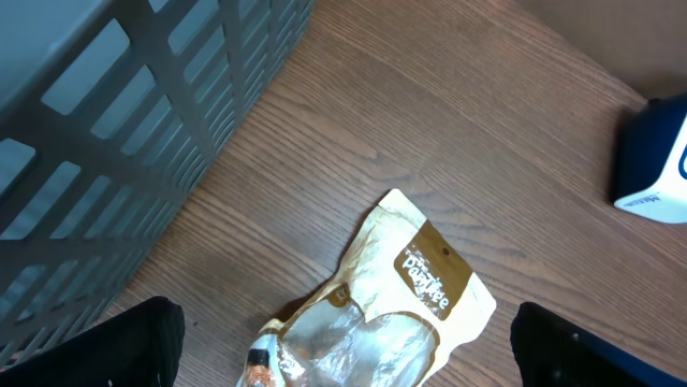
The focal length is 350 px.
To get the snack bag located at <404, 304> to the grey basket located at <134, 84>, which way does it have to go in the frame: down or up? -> Up.
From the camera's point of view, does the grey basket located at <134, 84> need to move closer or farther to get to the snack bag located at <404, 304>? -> Farther.
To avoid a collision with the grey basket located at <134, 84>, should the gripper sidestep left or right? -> Right.
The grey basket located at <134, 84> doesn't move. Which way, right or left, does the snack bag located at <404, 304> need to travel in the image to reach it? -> Left.
